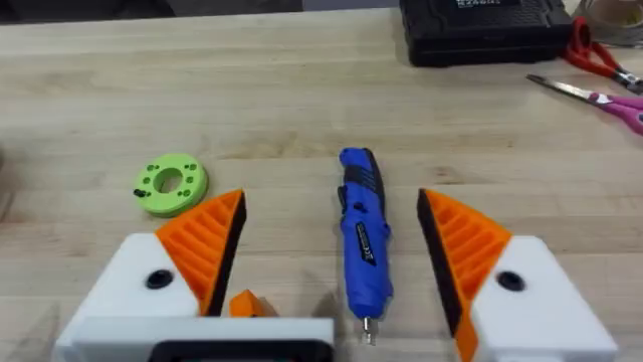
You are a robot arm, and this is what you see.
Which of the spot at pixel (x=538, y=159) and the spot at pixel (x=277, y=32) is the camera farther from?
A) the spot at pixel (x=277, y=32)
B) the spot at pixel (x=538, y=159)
A
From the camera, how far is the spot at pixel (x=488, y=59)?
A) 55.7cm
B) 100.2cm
A
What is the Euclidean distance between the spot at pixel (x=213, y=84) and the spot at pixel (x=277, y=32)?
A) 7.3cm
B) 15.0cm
B
